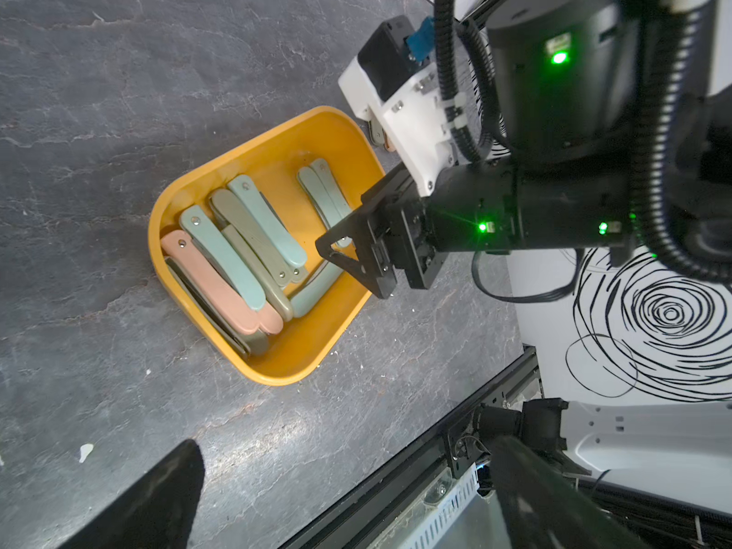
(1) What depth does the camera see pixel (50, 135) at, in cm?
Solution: 20.0 centimeters, roughly.
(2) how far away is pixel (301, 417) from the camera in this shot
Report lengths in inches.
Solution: 12.0 inches or so.
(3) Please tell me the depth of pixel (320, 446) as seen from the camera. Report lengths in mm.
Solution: Looks like 314 millimeters.
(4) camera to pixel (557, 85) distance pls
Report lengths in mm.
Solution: The depth is 126 millimeters.
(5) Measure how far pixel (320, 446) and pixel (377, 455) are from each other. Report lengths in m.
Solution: My estimate is 0.088 meters.
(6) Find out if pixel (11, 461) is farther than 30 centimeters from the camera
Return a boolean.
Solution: false
